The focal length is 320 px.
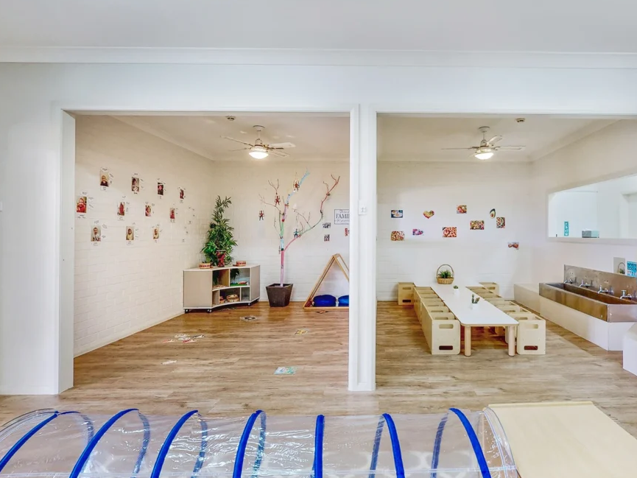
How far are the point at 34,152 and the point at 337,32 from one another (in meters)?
2.53

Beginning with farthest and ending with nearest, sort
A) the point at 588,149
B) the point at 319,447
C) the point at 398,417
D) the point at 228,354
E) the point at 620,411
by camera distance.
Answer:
the point at 588,149
the point at 228,354
the point at 620,411
the point at 398,417
the point at 319,447

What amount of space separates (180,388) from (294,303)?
3300mm

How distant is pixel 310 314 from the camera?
5.07 metres

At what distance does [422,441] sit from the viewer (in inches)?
40.6

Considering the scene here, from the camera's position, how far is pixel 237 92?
2.60 m

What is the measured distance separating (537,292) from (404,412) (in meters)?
4.08

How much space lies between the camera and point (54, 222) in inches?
101

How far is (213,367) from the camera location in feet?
9.94

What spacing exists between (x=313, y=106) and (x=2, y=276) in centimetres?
278

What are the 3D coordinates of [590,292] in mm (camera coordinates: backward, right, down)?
(-4262, 3584, 703)

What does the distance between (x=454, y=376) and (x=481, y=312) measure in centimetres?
111

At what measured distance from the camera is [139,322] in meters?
4.21

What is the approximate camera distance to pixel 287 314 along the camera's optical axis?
16.6 ft

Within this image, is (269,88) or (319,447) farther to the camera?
(269,88)

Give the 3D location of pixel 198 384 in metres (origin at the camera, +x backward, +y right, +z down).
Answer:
(-2.69, -0.99, 1.20)

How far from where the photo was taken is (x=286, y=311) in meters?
5.20

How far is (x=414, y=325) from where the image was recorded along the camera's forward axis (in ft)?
14.5

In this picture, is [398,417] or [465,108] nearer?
[398,417]

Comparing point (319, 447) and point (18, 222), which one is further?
point (18, 222)

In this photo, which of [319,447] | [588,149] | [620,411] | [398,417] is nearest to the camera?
[319,447]

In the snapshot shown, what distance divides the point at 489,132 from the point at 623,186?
6.70ft

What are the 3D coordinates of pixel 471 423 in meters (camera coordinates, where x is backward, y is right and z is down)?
(-1.12, 0.52, 0.63)
